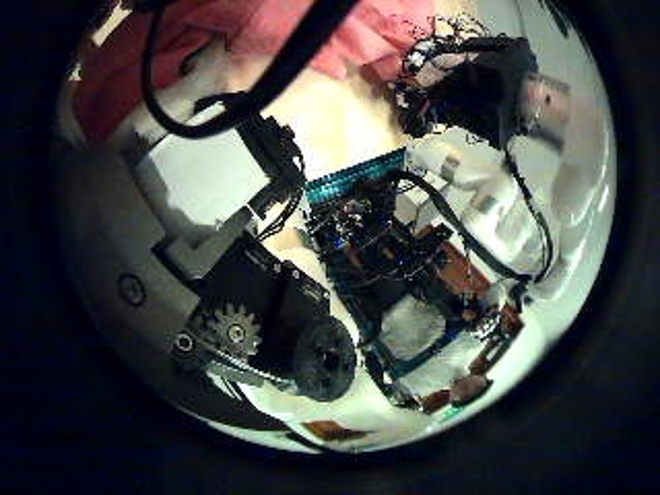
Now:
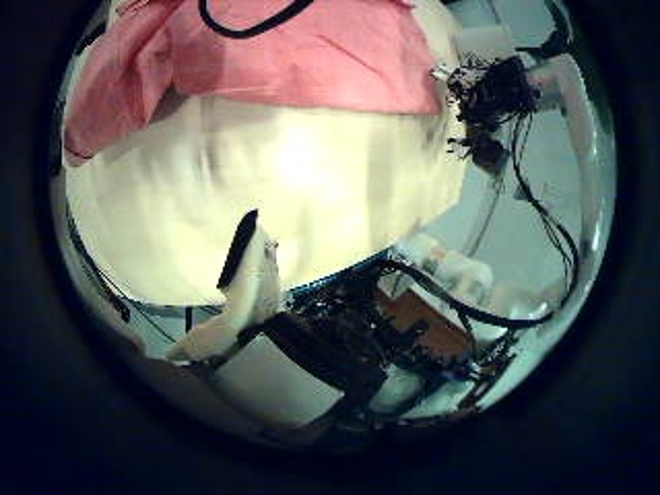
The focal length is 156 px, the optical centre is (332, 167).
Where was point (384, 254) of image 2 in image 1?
[399, 165]
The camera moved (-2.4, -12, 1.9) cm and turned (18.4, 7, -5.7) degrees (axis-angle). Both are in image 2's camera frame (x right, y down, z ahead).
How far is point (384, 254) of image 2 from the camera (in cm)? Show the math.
In image 1: (399, 165)
Lens distortion: too large to triangulate
Depth by eye: about 45.8 cm
